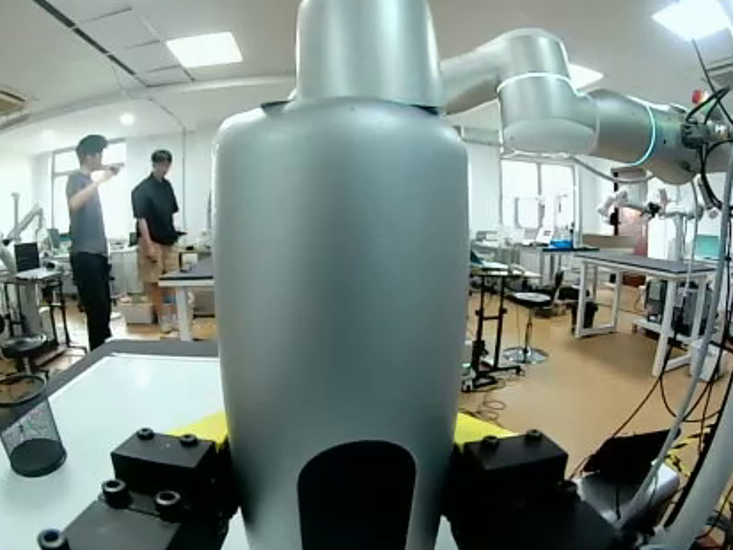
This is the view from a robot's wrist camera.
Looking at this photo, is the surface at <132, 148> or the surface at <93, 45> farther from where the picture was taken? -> The surface at <132, 148>.
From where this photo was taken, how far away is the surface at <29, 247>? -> 199 centimeters.
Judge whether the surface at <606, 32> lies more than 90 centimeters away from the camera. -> Yes.
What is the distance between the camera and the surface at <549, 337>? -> 307 centimeters.
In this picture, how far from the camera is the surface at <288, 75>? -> 348 centimeters.
